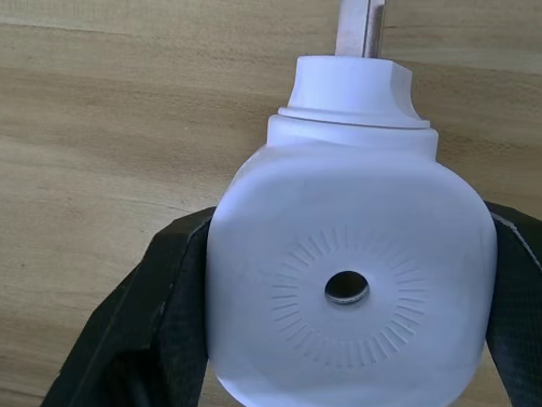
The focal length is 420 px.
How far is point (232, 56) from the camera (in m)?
0.112
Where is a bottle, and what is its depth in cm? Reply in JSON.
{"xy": [350, 269], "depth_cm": 7.9}
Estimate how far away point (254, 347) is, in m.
0.079
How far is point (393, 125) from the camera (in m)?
0.081
